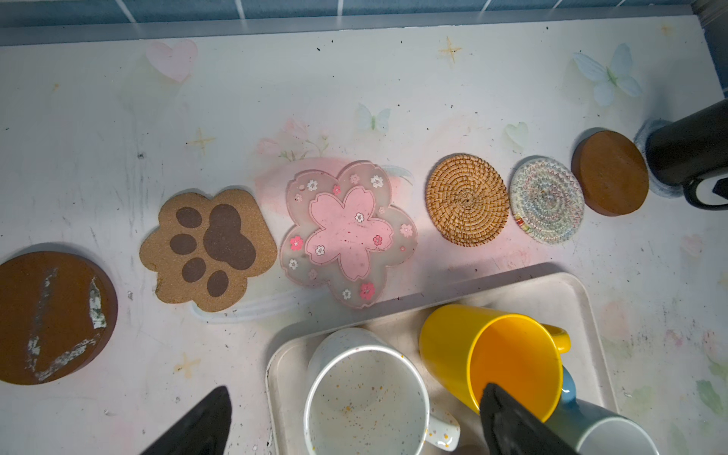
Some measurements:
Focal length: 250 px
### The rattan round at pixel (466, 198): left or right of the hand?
Right

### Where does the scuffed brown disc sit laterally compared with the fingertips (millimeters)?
270 millimetres left

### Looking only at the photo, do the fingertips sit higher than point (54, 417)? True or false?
True

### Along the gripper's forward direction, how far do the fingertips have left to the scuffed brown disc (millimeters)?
113 millimetres

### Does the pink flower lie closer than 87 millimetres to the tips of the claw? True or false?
False

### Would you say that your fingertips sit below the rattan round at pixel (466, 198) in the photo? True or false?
True

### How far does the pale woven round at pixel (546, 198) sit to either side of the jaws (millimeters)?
245 millimetres right

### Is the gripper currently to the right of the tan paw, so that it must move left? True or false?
True

